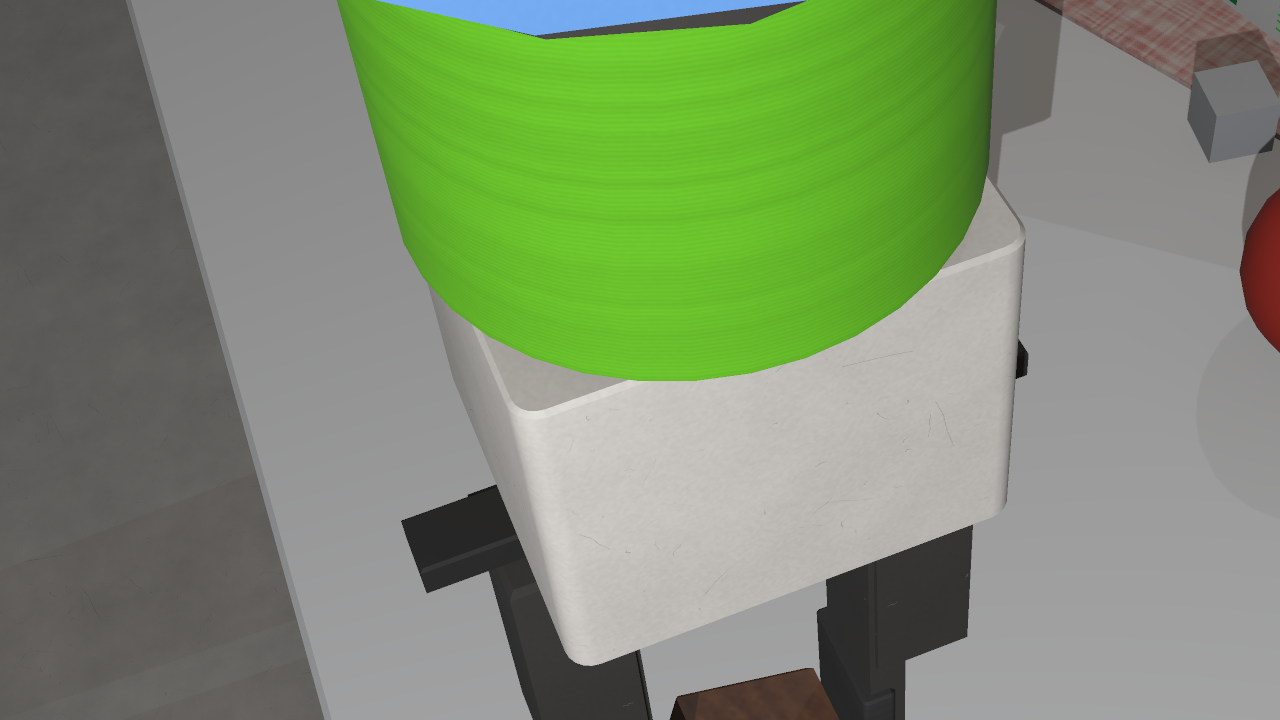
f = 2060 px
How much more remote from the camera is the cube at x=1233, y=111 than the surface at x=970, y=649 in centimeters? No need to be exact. 8 centimeters
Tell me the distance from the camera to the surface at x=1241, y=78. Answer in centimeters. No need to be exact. 64 centimeters
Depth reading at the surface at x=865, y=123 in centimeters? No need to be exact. 21 centimeters
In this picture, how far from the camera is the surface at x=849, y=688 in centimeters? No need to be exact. 36 centimeters
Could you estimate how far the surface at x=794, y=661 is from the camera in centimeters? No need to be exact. 55 centimeters
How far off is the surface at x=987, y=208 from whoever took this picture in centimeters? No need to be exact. 25 centimeters
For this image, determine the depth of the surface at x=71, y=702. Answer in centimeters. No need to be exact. 141 centimeters
